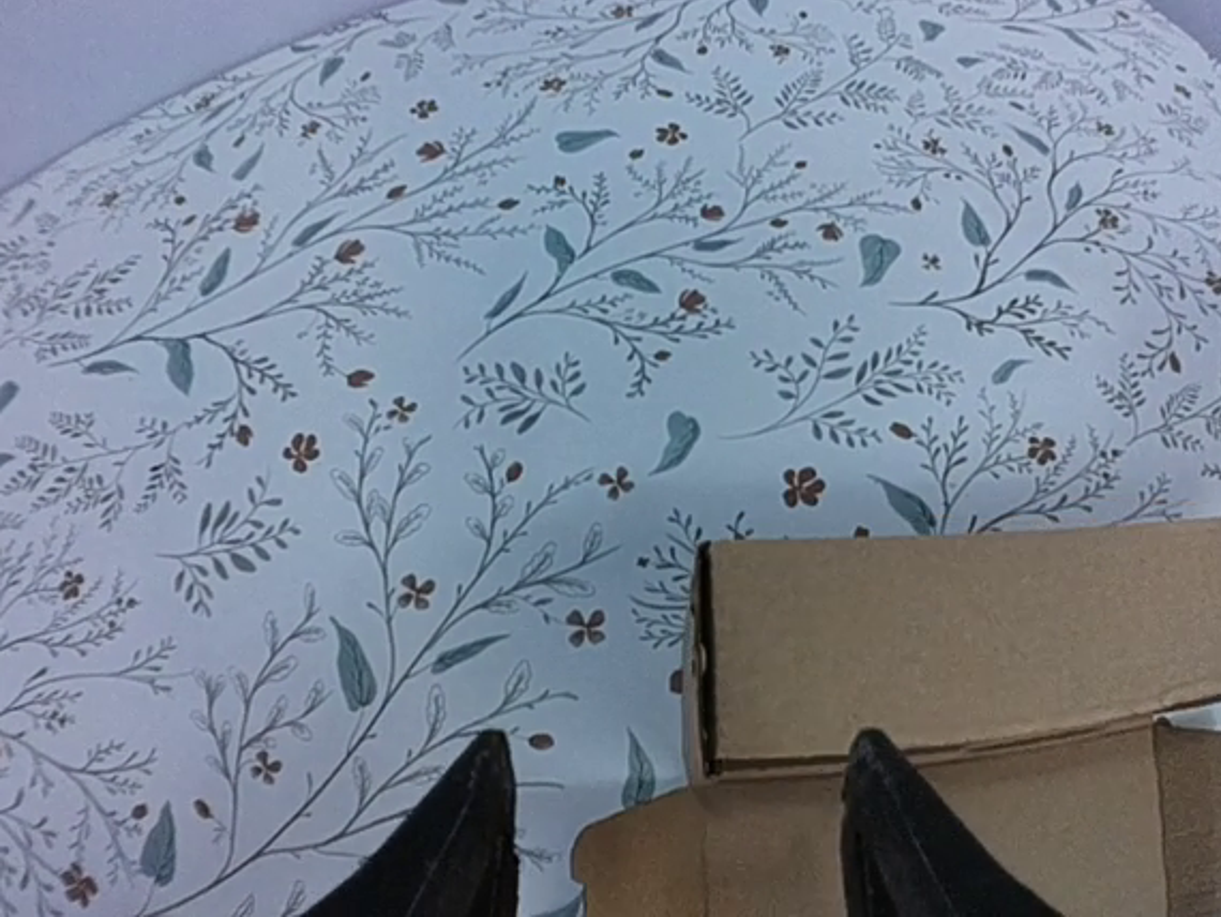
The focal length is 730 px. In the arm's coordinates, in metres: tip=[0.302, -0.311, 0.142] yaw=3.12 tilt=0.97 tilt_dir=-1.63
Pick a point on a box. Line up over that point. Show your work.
Box: at (1020, 660)
Where the gripper would land: (659, 778)
Gap right in the image ≈ 0.079 m
Gap up in the image ≈ 0.020 m
Image right, in the arm's axes = (cos(yaw), sin(yaw)) = (cos(3.12), sin(3.12)) = (-1.000, 0.022)
Image up, in the arm's axes = (-sin(yaw), cos(yaw)) = (-0.022, -1.000)
Move = gap right × image right + gap up × image up = 0.079 × (-1.000, 0.022) + 0.020 × (-0.022, -1.000) = (-0.079, -0.018) m
Goal = tip + move = (0.302, -0.311) + (-0.079, -0.018) = (0.223, -0.329) m
Distance to move = √((-0.079)² + (-0.018)²) = 0.081 m
Lined up before the move (within 0.02 m)? 0.081 ≥ 0.02, so no
